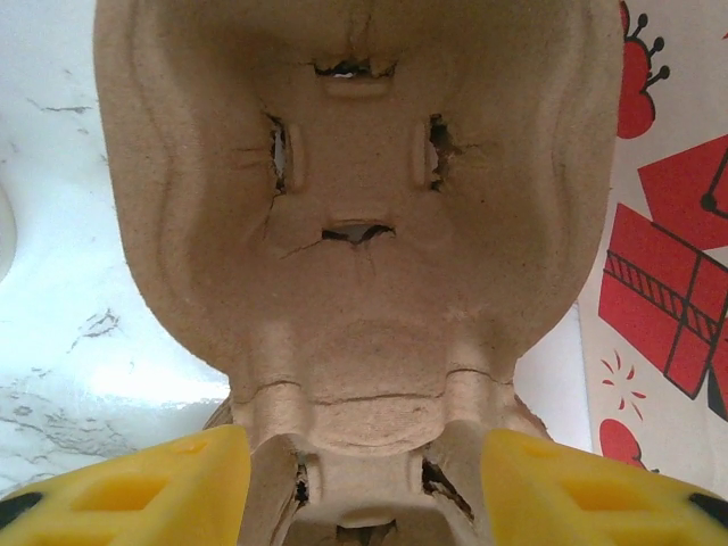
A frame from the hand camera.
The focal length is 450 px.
Along the optical axis, pixel [217, 420] is offset behind pixel [489, 477] by 0.026 m.
From the camera's viewpoint, the farther of pixel [313, 287] and pixel [435, 522] is pixel [435, 522].
From where the picture was taken, pixel [46, 81] is about 0.135 m away.
